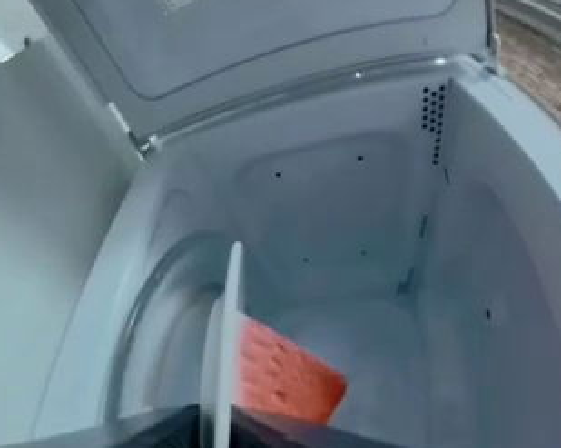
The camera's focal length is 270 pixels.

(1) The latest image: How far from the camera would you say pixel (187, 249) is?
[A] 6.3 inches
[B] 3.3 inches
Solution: A
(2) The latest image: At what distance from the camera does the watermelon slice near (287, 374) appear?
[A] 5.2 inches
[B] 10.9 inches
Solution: A
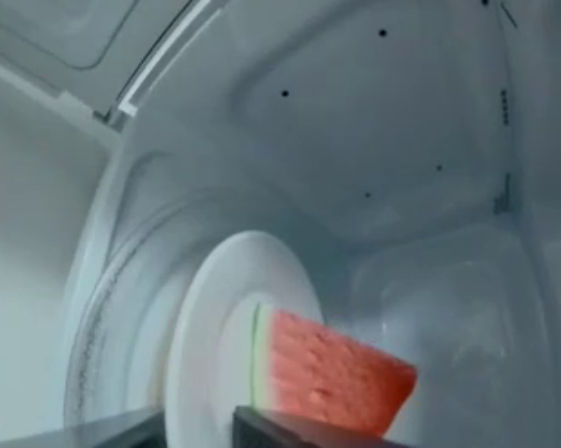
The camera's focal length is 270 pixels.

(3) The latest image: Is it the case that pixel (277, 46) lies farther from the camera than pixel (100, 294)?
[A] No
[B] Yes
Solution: B
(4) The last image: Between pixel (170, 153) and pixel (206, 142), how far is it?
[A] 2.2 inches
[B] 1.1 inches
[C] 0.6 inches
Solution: B
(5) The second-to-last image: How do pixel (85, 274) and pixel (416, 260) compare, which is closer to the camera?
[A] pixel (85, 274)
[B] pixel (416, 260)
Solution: A
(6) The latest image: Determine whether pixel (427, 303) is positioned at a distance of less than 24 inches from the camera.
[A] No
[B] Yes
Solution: B
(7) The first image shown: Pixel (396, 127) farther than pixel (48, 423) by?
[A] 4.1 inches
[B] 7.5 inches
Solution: A
